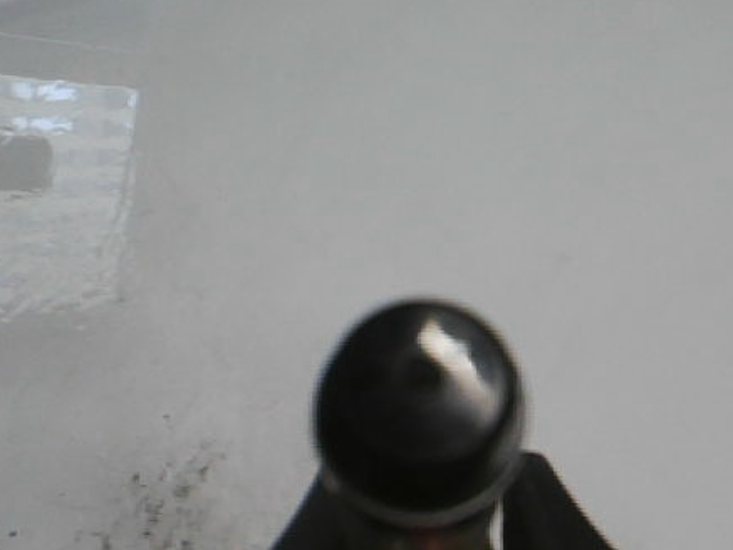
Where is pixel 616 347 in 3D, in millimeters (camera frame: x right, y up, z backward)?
(91, -26, -293)

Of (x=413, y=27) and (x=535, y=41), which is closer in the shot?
(x=535, y=41)

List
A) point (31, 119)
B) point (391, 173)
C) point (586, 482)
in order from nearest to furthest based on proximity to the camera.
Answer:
point (586, 482) < point (391, 173) < point (31, 119)

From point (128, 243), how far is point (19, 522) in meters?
0.160

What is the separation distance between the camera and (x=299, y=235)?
405mm

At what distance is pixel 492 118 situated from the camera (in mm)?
400

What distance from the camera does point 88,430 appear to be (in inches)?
14.63

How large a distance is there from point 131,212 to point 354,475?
434 mm

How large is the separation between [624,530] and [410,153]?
22.1 cm

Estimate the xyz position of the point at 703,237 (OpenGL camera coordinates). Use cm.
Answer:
(12.8, 1.4, -30.6)

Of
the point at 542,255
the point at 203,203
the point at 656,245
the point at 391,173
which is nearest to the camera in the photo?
the point at 656,245

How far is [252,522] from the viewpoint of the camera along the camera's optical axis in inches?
12.13

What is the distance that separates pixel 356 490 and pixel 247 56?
0.503m

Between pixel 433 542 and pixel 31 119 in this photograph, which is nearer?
pixel 433 542

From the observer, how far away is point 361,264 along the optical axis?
37.5cm

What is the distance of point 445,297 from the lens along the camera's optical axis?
342mm

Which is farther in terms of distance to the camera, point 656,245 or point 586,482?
point 656,245

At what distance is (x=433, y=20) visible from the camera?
18.72 inches

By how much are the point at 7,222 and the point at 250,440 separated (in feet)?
0.885

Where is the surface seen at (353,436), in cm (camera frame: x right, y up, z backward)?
(-0.1, -1.3, -6.4)

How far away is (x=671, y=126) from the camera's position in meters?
0.347

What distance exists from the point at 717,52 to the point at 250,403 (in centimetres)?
25.7

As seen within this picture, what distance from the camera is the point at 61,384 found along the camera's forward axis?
0.399 meters
